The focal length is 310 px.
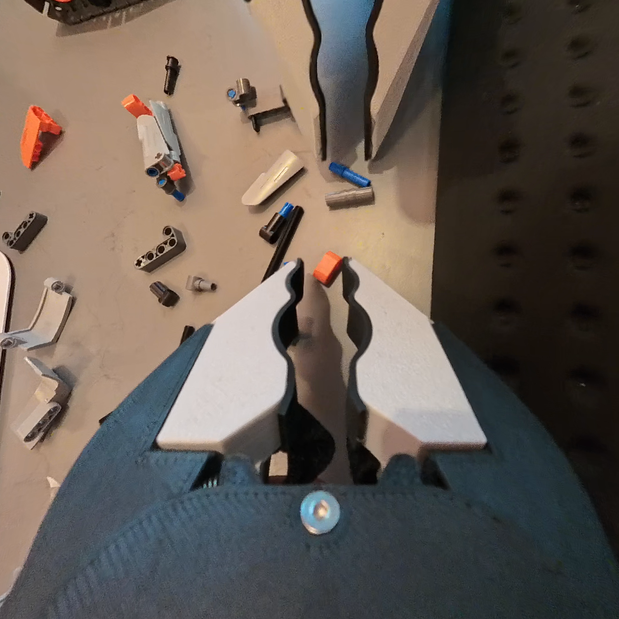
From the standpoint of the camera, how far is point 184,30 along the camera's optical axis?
215 mm

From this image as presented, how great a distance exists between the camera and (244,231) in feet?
0.585

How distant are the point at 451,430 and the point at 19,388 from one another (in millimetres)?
263

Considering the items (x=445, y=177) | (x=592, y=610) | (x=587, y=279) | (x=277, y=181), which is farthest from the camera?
(x=277, y=181)

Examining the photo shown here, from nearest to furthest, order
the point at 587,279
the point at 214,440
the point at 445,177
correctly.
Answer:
1. the point at 214,440
2. the point at 587,279
3. the point at 445,177

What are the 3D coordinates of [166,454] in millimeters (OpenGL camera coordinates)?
(-27, -28, -64)

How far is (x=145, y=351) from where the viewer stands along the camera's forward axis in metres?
0.188

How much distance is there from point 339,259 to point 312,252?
1.8 centimetres

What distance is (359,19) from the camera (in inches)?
6.80

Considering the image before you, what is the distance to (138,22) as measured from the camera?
23.0 cm

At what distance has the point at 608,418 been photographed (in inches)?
3.92

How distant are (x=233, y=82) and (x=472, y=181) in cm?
16.4

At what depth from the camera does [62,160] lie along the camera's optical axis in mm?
233

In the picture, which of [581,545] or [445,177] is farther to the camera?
[445,177]

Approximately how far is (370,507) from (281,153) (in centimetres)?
17.7

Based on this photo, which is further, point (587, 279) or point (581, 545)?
point (587, 279)

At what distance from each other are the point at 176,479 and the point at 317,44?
14.7 cm

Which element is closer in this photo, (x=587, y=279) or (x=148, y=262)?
(x=587, y=279)

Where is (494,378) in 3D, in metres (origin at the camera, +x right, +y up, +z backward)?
(0.046, -0.016, -0.075)

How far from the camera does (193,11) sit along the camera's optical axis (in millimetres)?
215

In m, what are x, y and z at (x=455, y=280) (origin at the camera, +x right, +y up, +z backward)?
(0.060, 0.012, -0.123)

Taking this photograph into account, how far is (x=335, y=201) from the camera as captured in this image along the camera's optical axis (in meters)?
0.157
